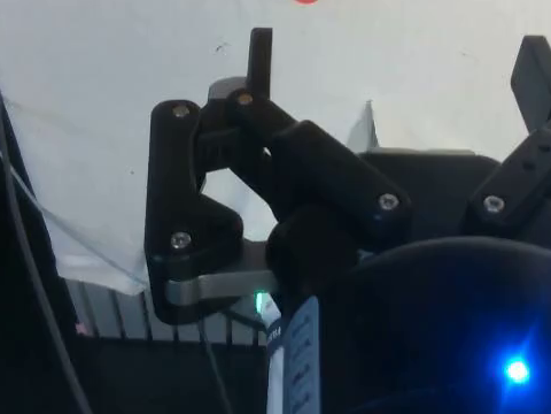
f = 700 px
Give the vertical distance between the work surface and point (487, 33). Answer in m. 0.000 meters
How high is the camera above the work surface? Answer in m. 0.512 meters
